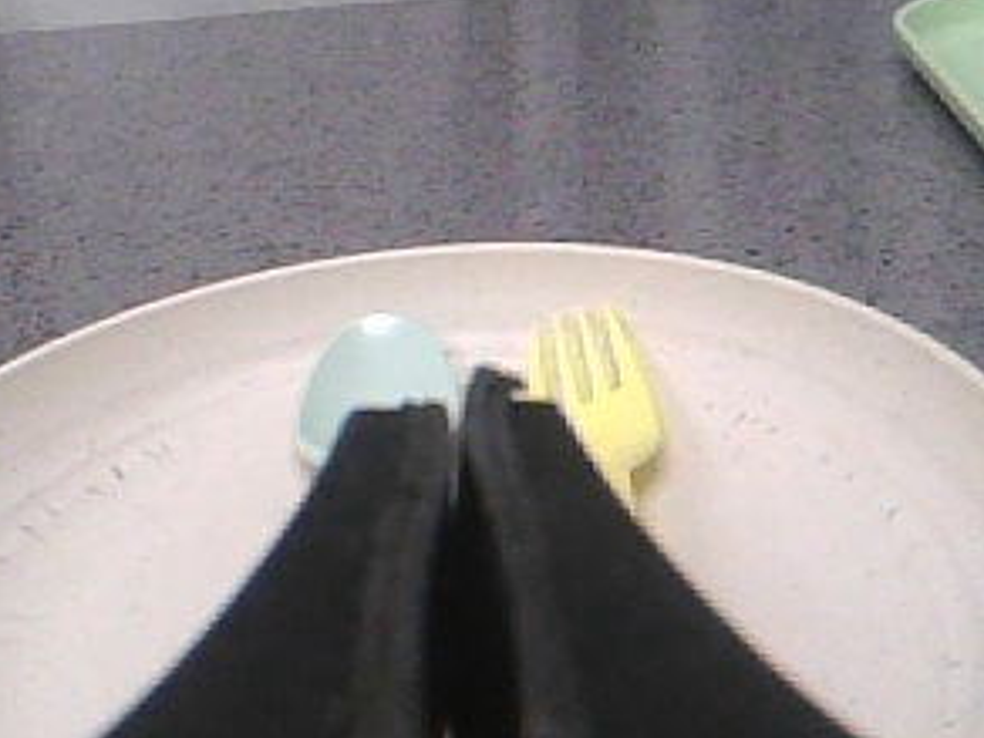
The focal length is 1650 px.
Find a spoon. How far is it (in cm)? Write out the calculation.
Location: (385, 362)
Edges: (302, 410), (439, 345)
Apparent size = √((439 − 302)² + (410 − 345)²) = 152 px
Actual size ≈ 3.1 cm
Distance = focal length × actual size / apparent size = 1650 × 3.1 / 152 = 33.7 cm
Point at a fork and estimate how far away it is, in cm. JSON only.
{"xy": [588, 369], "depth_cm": 32.8}
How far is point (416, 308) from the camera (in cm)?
34.9
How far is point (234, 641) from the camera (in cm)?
8.2
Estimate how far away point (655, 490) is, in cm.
30.1
